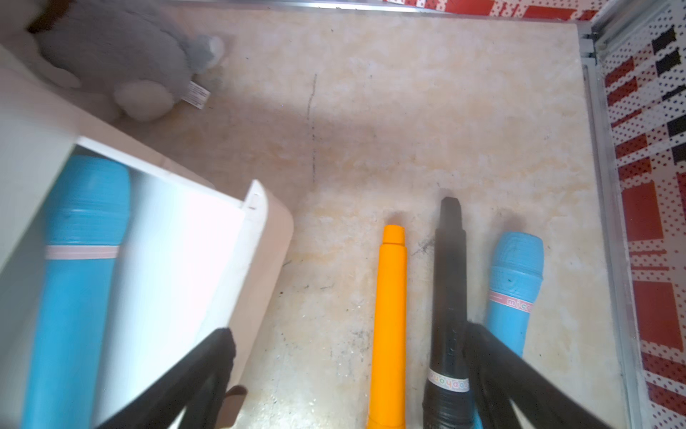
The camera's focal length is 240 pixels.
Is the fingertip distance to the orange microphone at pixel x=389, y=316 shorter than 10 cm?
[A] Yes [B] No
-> [B]
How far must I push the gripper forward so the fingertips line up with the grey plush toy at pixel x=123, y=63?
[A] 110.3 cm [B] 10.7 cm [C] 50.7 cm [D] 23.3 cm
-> [D]
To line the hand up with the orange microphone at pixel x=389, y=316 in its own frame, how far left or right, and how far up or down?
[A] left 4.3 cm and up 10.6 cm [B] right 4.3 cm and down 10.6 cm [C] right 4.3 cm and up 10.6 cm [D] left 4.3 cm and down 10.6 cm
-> [B]
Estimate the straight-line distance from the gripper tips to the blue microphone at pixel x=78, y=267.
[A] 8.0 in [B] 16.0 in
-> [A]
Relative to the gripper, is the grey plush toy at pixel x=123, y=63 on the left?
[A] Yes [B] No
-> [A]
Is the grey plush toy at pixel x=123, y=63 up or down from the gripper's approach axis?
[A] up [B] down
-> [A]
